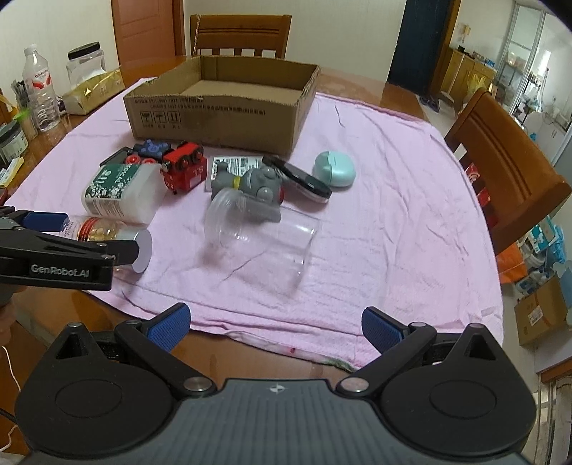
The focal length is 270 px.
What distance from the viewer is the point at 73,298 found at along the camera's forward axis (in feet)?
0.659

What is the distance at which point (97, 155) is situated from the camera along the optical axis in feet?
1.071

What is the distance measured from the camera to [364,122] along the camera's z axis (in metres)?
0.420

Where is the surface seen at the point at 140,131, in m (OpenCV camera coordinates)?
(-0.206, -0.170, 0.335)

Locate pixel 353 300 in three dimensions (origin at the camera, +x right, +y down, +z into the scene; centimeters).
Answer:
(6.6, 4.8, 22.4)

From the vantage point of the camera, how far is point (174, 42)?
170.3 centimetres

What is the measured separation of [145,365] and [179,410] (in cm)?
2.5

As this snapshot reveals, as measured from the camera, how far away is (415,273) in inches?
9.55

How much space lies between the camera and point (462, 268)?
0.818ft

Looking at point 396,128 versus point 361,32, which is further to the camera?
point 361,32

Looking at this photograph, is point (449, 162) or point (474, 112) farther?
point (474, 112)

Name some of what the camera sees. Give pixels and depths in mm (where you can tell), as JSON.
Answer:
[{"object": "water bottle", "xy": [41, 93]}, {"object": "card", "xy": [232, 166]}, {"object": "clear plastic jar", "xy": [261, 239]}, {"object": "mint case", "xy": [334, 169], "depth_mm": 298}]

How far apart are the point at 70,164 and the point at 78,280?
0.327 m

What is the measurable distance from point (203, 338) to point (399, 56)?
13.791ft

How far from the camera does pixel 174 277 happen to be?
0.732ft

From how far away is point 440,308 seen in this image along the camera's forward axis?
0.220 metres

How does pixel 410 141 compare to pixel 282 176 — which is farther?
pixel 410 141

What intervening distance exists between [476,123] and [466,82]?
3.441 meters
